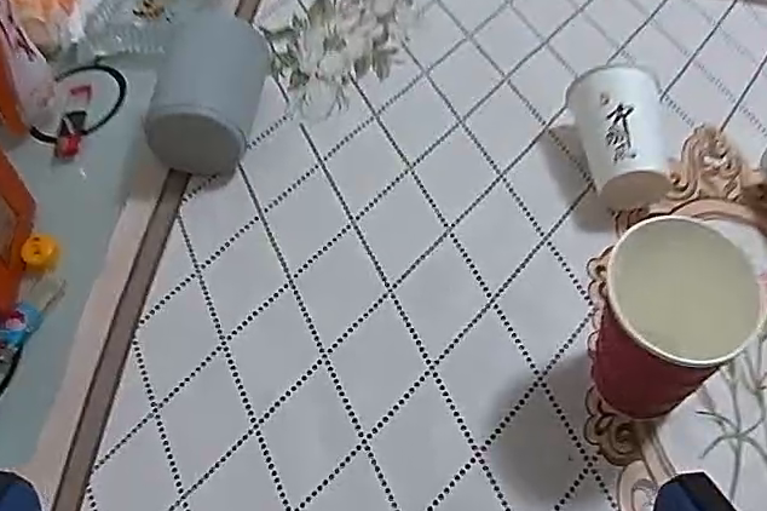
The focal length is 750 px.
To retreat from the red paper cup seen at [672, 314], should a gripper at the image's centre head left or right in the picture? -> left
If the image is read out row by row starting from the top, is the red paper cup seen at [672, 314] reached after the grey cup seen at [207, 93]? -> yes
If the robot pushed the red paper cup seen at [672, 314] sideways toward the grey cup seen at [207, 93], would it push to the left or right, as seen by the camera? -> left
